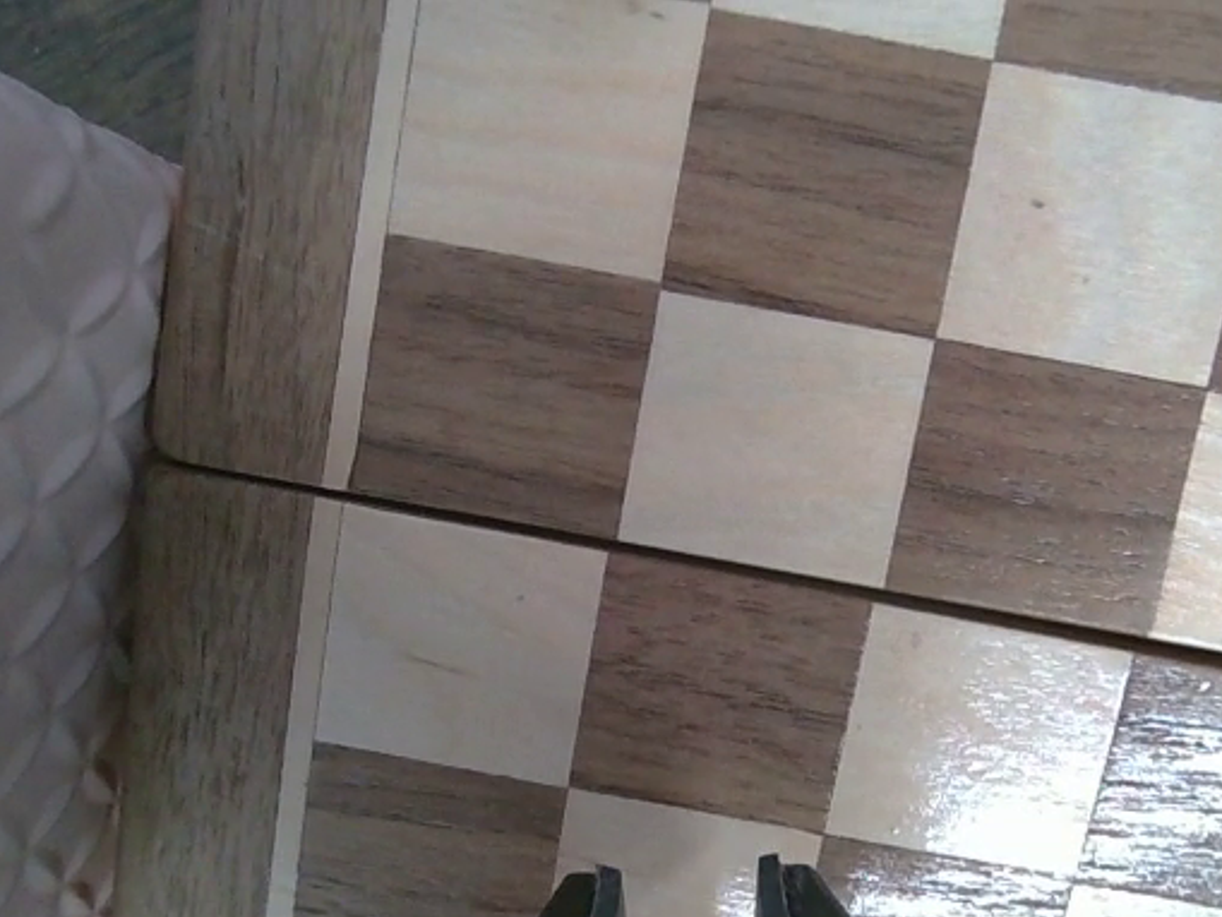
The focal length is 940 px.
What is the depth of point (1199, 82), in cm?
9.9
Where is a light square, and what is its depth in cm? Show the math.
Location: (1112, 190)
Edges: (1077, 364), (1132, 89)
Apparent span = sqrt((1132 - 1077)**2 + (364 - 89)**2) = 280 px
Real span ~ 2.9 cm
Distance from the camera = focal length * real span / apparent span = 940 * 2.9 / 280 = 9.7 cm
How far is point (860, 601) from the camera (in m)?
0.11
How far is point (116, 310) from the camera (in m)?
0.10
